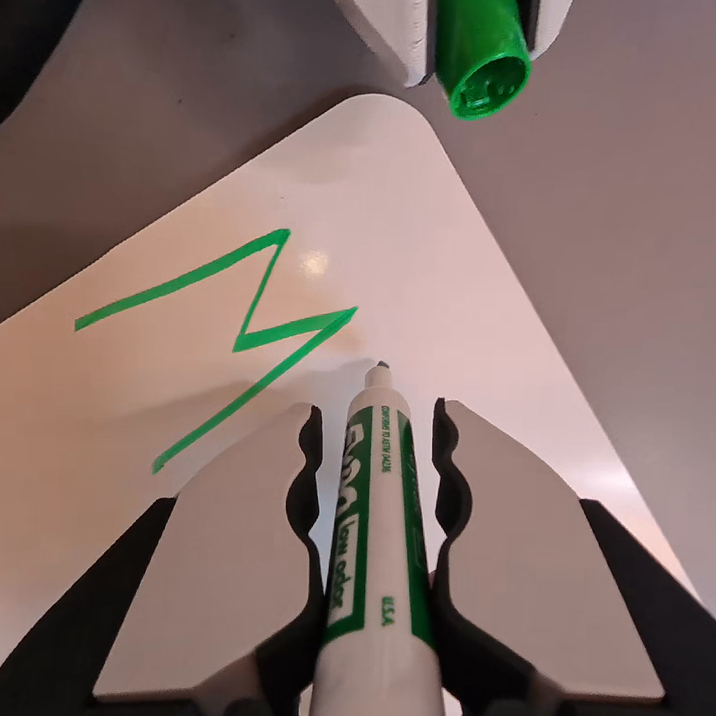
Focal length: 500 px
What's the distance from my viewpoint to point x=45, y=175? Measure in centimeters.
17.8 centimeters
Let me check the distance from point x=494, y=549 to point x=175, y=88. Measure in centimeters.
17.3 centimeters
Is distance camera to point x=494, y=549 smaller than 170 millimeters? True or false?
true
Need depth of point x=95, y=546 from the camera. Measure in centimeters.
16.5 centimeters
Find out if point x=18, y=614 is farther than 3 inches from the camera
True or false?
true
